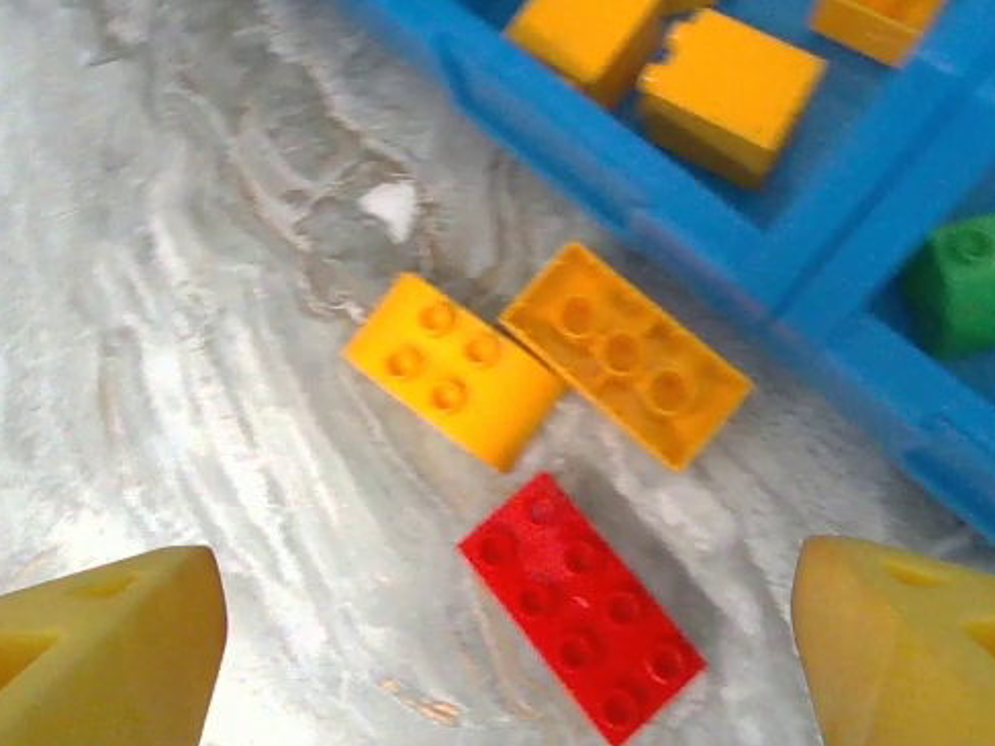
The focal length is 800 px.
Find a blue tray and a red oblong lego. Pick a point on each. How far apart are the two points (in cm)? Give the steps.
Blue tray: at (540, 121), depth ≈ 20.9 cm
Red oblong lego: at (581, 612), depth ≈ 20.3 cm
Offset across the image ≈ 12.7 cm
Depth offset = 20.9 − 20.3 = 0.6 cm
Straight-line distance = √(offset across the image² + depth offset²) = √(12.7² + 0.6²) = 12.7 cm
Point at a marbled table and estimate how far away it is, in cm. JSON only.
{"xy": [92, 197], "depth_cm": 28.1}
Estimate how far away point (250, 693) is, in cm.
22.7
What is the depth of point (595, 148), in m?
0.20
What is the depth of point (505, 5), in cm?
27.4
